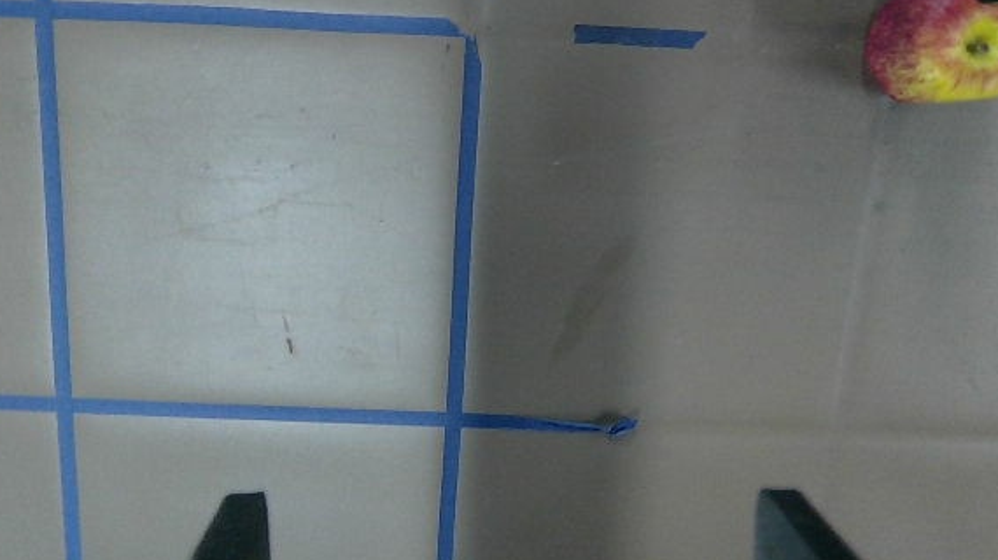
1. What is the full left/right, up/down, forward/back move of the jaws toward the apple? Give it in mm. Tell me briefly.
Roughly 228 mm right, 114 mm up and 255 mm forward.
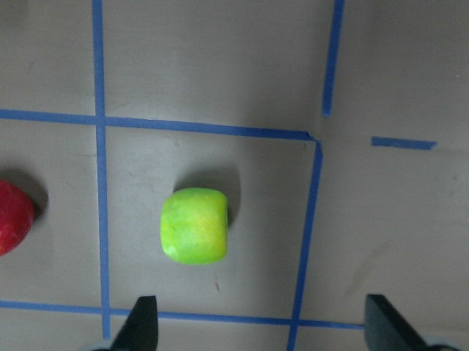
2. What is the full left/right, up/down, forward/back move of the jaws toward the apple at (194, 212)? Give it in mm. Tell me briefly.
Roughly 53 mm left, 6 mm up and 168 mm forward.
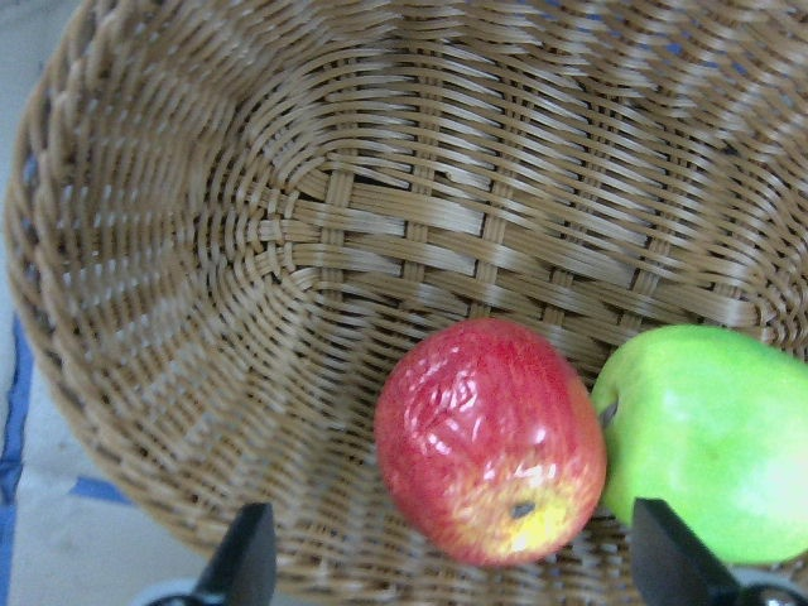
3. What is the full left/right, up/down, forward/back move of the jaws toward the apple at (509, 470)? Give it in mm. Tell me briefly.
Roughly 19 mm right, 7 mm up and 17 mm forward.
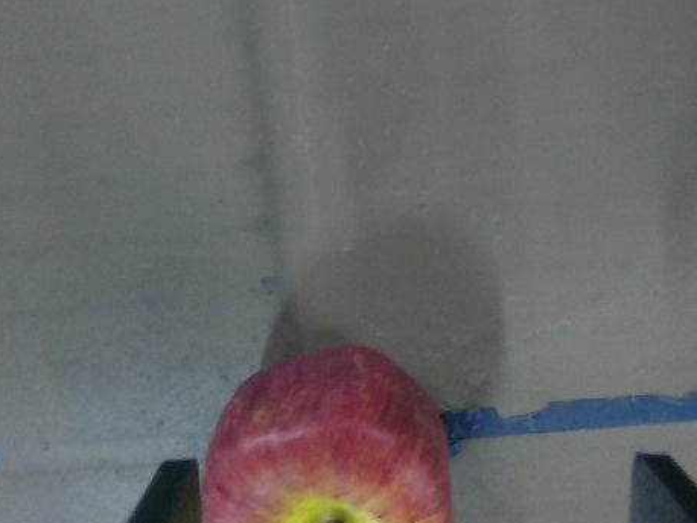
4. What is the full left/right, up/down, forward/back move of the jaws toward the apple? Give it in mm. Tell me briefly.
Roughly 20 mm left, 4 mm down and 7 mm forward.
